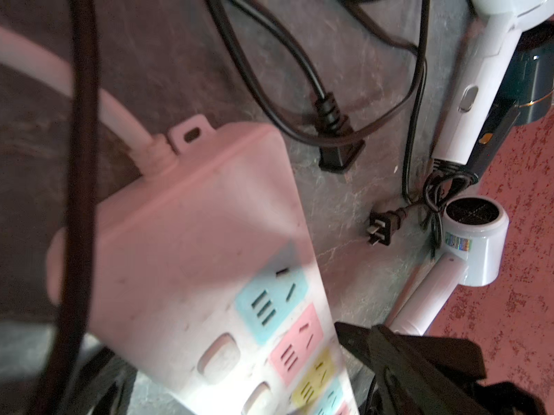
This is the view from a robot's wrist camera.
The gripper, to aim squarely at the power strip seen at 210,306, must move in the image up.
In the pointing direction, the distance still to close between the jaws and the black plug seen at 385,222 is 11.0 cm.
You point straight at the white blow dryer seen at 510,16 after moving 23.7 cm to the right and 13.8 cm up.
To be level with the white blow dryer seen at 510,16, the gripper must still advance 20.4 cm.
The side offset from the fingertips to the black plug seen at 385,222 works out to 11.2 cm to the right.
With the gripper as reference, the power strip seen at 210,306 sits to the left.
